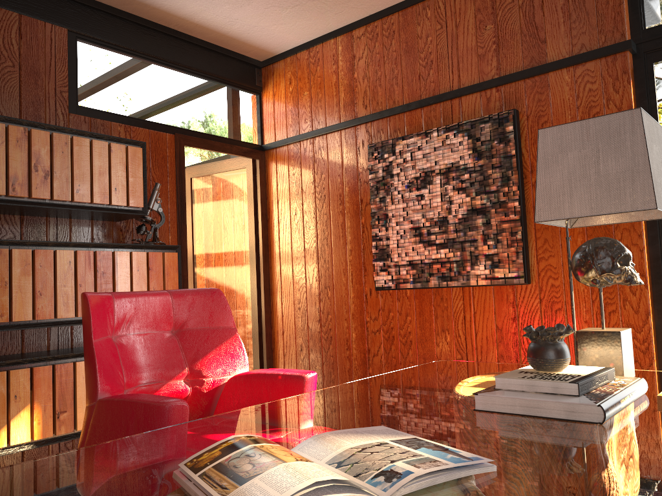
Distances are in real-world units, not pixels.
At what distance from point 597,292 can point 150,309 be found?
6.39ft

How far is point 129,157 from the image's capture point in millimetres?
2916

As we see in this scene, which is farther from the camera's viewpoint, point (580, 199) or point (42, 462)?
point (580, 199)

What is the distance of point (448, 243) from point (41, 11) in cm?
243

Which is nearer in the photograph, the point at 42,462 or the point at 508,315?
the point at 42,462

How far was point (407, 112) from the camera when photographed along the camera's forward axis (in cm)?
331

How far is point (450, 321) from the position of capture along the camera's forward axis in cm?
309

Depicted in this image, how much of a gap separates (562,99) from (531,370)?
177 cm

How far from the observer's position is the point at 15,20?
9.36 ft

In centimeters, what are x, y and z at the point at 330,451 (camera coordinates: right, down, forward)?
(0, 35, 98)

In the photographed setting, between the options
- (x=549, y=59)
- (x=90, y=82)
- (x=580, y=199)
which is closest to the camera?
(x=580, y=199)

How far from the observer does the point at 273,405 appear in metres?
1.48

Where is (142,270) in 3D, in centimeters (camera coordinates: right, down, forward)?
(-96, 12, 292)

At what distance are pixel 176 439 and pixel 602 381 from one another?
0.96 metres

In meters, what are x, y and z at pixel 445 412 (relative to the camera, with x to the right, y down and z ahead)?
(0.26, 0.38, 1.31)

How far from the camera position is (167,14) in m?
3.36

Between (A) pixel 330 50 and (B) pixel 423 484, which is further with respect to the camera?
(A) pixel 330 50

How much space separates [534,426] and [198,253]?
11.4 ft

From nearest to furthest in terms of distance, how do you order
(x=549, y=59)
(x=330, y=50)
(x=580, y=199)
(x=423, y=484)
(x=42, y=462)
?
(x=423, y=484) < (x=42, y=462) < (x=580, y=199) < (x=549, y=59) < (x=330, y=50)

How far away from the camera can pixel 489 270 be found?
2.89 m

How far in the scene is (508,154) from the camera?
284 cm

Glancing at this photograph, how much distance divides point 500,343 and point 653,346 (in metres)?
0.69

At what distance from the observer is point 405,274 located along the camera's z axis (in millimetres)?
3214
